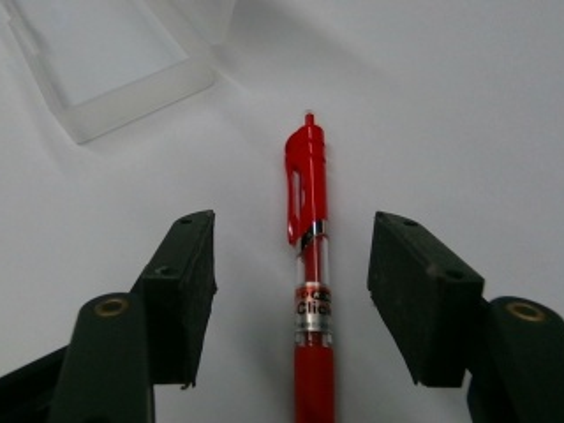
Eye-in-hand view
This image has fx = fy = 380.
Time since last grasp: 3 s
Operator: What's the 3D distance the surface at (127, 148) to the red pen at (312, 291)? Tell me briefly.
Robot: Around 10.0 cm.
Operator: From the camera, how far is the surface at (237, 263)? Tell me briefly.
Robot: Roughly 13.8 cm.
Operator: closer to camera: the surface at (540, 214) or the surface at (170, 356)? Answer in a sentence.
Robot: The surface at (170, 356) is closest.
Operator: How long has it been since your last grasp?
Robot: It has been 3 seconds since my last grasp.
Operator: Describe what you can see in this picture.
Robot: A red click pen lies on a white surface between two black gripper fingers, with part of a translucent plastic container at the upper left.
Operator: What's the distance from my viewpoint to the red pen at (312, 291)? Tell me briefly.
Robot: 12.6 cm from the camera.
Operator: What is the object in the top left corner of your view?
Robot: It is a translucent plastic container, only partly in view.
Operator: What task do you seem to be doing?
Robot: Picking up a pen
